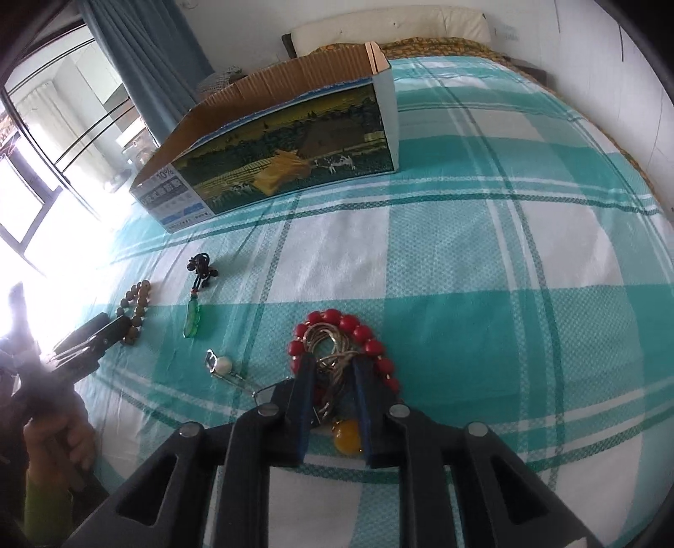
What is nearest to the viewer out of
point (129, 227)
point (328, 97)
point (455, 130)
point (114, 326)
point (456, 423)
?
point (456, 423)

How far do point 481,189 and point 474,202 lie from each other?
1.8 cm

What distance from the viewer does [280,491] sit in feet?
0.336

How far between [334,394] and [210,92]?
2.469 metres

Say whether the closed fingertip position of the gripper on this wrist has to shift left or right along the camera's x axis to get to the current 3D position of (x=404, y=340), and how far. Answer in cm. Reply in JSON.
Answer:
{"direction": "right", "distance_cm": 3.5}

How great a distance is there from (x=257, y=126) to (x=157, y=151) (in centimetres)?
21.0

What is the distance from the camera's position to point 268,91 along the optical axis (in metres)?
0.276

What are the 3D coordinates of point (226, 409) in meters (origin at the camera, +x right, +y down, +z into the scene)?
(-0.064, 0.071, 0.135)

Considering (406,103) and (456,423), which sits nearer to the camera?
(456,423)

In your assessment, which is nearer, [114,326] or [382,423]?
[382,423]

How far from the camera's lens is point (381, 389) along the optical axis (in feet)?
0.291

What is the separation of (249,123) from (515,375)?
0.230 meters

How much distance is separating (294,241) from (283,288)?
0.040 meters

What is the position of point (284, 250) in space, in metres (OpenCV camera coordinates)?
(-0.034, -0.030, 0.186)

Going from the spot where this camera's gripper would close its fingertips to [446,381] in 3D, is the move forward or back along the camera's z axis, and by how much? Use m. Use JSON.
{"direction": "back", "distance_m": 0.020}

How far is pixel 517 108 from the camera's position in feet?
0.666

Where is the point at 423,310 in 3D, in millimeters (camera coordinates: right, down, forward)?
(48, 10, 131)

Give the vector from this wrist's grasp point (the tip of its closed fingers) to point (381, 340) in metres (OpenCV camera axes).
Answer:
(0.024, -0.011, 0.001)

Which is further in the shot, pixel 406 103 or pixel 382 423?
pixel 406 103

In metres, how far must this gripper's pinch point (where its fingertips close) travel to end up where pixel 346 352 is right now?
0.013

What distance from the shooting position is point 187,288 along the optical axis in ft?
0.666

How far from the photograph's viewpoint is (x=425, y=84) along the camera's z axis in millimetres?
291

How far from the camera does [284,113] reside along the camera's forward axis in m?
0.150

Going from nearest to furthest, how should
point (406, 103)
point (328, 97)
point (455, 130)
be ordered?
point (328, 97) < point (455, 130) < point (406, 103)

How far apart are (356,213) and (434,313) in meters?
0.094

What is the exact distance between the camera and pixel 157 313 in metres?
0.202

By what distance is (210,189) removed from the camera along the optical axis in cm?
21.3
